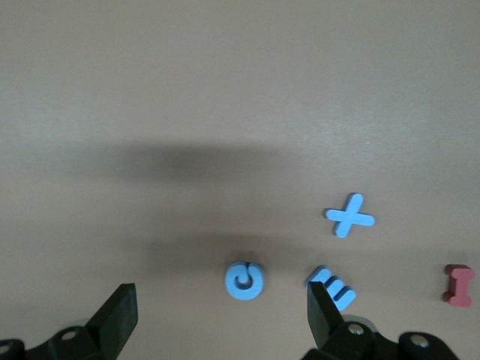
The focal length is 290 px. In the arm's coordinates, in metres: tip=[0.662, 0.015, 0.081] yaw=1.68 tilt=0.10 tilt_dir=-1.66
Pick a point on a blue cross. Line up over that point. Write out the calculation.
Blue cross: at (349, 217)
Going straight down, the gripper lands at: (237, 243)
Offset right in the image: about 0.089 m
Offset up in the image: about 0.023 m
Image right, in the arm's axes = (cos(yaw), sin(yaw)) = (cos(1.68), sin(1.68)) = (-0.109, 0.994)
Image up, in the arm's axes = (-sin(yaw), cos(yaw)) = (-0.994, -0.109)
Move = offset right * image right + offset up * image up = 0.089 * (-0.109, 0.994) + 0.023 * (-0.994, -0.109) = (-0.033, 0.086) m
Target = tip + move = (0.662, 0.015) + (-0.033, 0.086) = (0.629, 0.101) m
Distance to move = sqrt((-0.033)^2 + 0.086^2) = 0.092 m
Lined up before moving (within 0.02 m)? 0.092 >= 0.02, so no
